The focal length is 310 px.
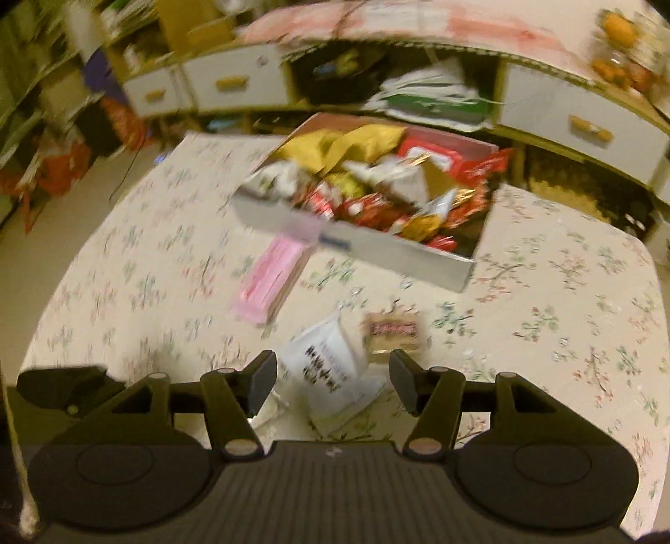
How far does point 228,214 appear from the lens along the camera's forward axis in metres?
0.356

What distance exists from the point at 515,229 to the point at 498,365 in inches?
6.29

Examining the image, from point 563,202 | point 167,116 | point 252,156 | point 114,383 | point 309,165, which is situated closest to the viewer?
point 114,383

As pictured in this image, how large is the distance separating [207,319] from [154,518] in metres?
0.265

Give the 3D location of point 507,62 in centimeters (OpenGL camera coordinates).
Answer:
(36.9, 46.9, -45.5)

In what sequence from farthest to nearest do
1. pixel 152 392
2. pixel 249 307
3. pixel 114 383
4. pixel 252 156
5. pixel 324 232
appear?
pixel 252 156, pixel 324 232, pixel 249 307, pixel 114 383, pixel 152 392

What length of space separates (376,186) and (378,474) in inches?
10.05

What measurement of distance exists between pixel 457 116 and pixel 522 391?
2.250ft

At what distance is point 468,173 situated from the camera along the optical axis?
1.023ft

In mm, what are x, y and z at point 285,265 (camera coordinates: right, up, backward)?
(-41, 16, -274)

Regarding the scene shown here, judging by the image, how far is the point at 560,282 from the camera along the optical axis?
0.253 meters

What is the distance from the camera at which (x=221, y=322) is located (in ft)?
0.909

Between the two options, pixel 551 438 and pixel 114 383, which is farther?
pixel 114 383

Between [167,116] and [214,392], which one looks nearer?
[214,392]

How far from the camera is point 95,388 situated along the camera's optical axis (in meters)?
0.160

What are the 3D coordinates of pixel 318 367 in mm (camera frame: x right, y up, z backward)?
(-11, -61, -226)

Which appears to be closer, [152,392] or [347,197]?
[152,392]

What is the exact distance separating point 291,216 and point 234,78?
744mm

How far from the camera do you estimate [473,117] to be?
0.572 meters

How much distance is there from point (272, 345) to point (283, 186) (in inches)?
6.01

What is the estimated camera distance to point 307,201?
275 mm

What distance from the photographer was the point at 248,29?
0.624 meters

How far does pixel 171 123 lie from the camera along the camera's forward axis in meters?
1.019
